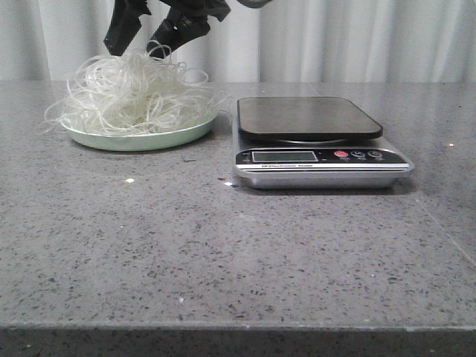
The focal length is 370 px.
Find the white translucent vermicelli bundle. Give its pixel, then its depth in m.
(131, 92), 0.773 m
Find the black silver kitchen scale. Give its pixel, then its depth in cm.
(328, 143), 34.2 cm
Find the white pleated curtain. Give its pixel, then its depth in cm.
(42, 41), 82.7 cm
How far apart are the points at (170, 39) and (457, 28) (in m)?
0.608
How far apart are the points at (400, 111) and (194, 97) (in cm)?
62.8
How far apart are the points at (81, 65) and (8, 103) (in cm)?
18.5
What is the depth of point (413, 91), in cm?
83.0
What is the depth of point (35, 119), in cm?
82.3
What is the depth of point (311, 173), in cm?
28.4
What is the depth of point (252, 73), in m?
0.753
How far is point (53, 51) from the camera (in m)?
0.742
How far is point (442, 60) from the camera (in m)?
0.744
